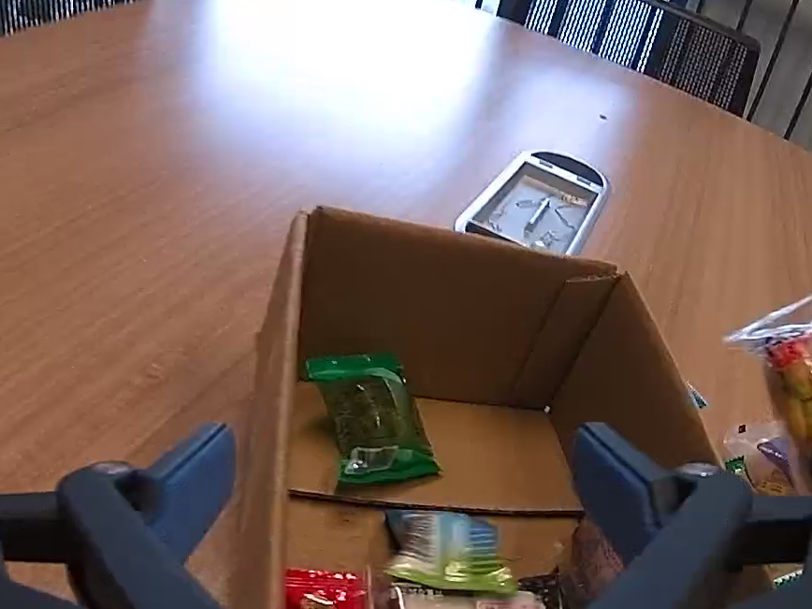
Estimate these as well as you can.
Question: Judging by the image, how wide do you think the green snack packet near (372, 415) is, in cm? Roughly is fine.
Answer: 4 centimetres

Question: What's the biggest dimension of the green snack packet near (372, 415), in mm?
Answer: 58 millimetres

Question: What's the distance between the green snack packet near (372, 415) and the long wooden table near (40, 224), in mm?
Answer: 266 millimetres

